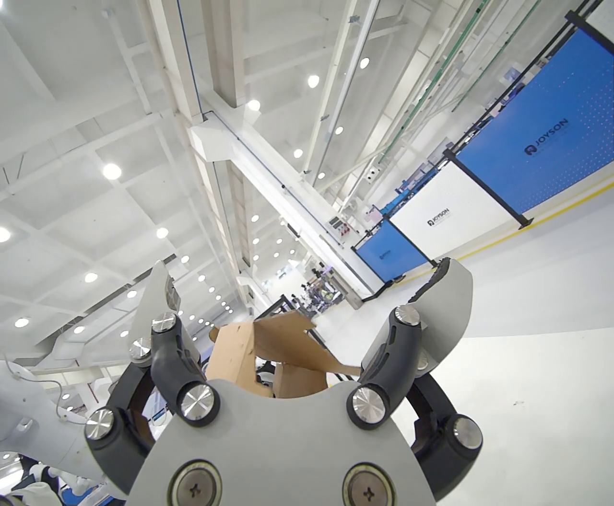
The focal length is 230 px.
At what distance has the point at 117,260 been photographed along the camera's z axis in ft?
13.290

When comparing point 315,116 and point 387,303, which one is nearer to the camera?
point 387,303

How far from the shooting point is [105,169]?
9.375 ft

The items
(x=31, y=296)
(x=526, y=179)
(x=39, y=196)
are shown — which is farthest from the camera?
(x=31, y=296)

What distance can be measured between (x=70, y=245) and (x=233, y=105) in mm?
3041

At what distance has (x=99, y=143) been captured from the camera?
102.77 inches

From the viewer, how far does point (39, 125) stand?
2053 mm

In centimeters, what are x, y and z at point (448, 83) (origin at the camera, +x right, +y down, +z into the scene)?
(276.0, -294.2, 375.8)

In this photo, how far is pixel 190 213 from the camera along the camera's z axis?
14.609 feet

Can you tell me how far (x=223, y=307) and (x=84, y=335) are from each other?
2828mm

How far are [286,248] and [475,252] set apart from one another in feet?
12.261

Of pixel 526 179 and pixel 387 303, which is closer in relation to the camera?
pixel 526 179

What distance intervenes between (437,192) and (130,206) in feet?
14.520

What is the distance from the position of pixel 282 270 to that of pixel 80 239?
3.620 metres

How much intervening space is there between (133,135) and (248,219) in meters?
2.621

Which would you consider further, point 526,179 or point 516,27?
point 516,27

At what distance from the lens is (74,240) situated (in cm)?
324.9

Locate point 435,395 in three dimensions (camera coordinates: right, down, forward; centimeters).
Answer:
(5.2, 5.2, 7.9)

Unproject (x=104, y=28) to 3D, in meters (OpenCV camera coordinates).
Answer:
(-1.684, -2.021, 1.890)

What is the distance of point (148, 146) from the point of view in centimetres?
305.9

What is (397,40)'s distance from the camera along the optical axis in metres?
4.049

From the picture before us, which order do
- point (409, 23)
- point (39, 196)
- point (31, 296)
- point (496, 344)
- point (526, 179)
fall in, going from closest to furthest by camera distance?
point (496, 344), point (526, 179), point (39, 196), point (31, 296), point (409, 23)

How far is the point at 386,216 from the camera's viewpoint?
3.858 meters
